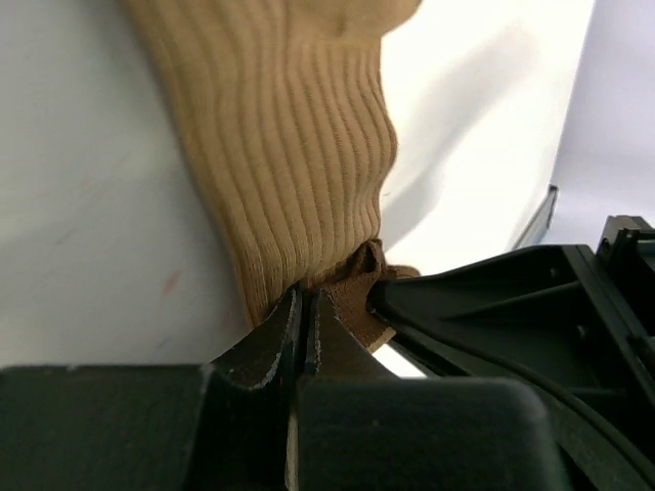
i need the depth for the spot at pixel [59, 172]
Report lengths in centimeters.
Roughly 8.0 cm.
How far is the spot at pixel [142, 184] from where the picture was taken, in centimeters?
Roughly 9.4 cm.
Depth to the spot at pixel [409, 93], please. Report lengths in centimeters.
Roughly 17.6 cm.
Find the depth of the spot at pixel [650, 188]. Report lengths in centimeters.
Roughly 50.1 cm.
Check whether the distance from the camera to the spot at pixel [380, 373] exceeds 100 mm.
No.
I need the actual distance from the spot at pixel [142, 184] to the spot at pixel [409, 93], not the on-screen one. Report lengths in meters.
Roughly 0.126 m.
